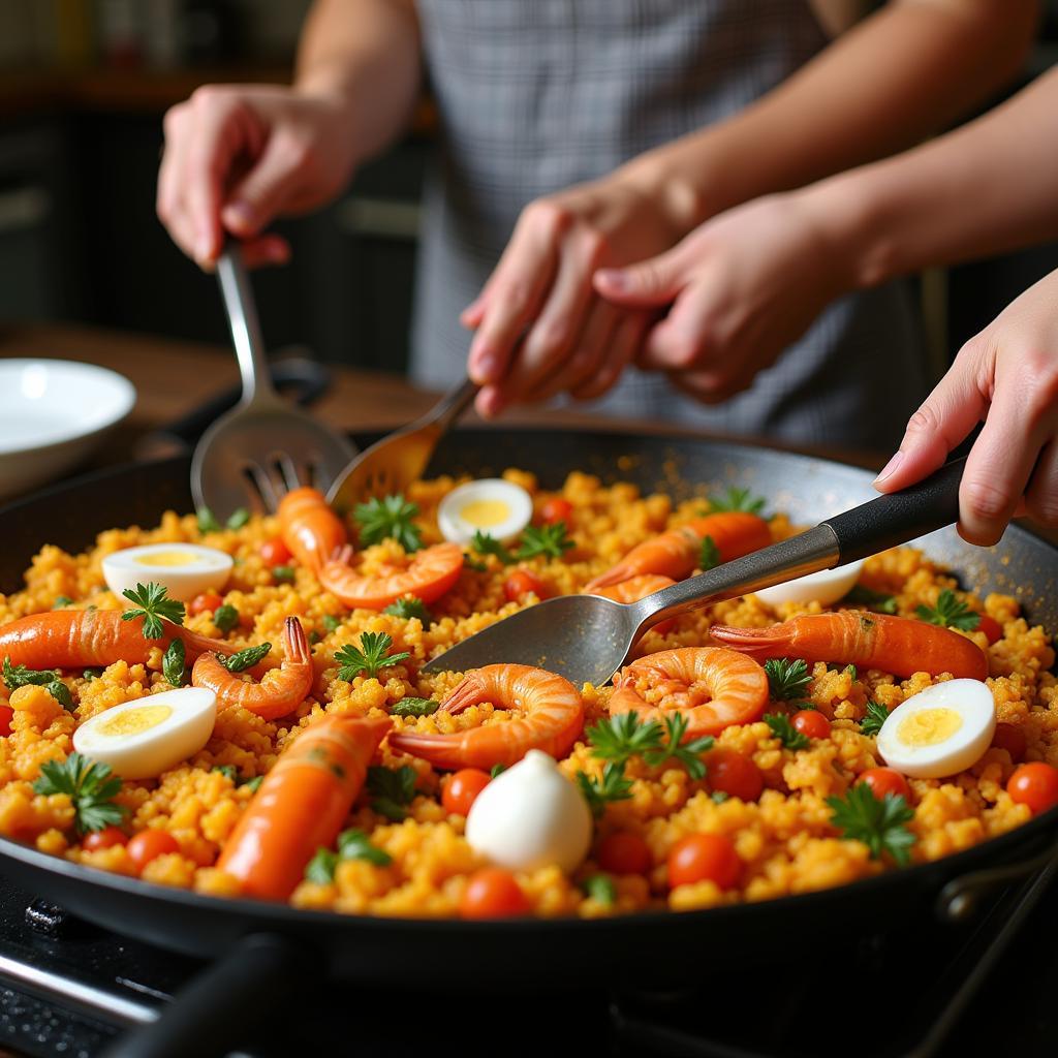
Operator: camera to the hard-boiled egg half at (149,733) distance pls
In metres, please. Format: JSON
Robot: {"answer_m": 0.708}
Operator: The metal spatula at (618,624) is it farther from camera than the parsley sprig at (875,822)? Format: JSON
Robot: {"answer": true}
Operator: From where the camera stands, is the cherry tomato at (704,861) or the cooked shrimp at (862,644) closer? Format: JSON
Robot: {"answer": "cherry tomato"}
Operator: From the viewpoint of this shot, is the point at (403,673) under 0.3 metres away? Format: JSON
Robot: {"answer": false}
Operator: How far is the cooked shrimp at (862,644) away from the cherry tomato at (704,861), in metres? Format: JSON
Robot: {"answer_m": 0.173}
Operator: I need the actual distance from the metal spatula at (618,624) to the parsley sprig at (875,822), not the on-screen one. In metres, please. Format: JSON
Robot: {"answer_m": 0.161}
Operator: What distance separates the hard-boiled egg half at (149,733) from the point at (263,722), in metres? Format: JSON
Robot: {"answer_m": 0.053}
Operator: Estimate the camera's range to the point at (848,820). In metres, please. Format: JSON
Robot: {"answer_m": 0.666}
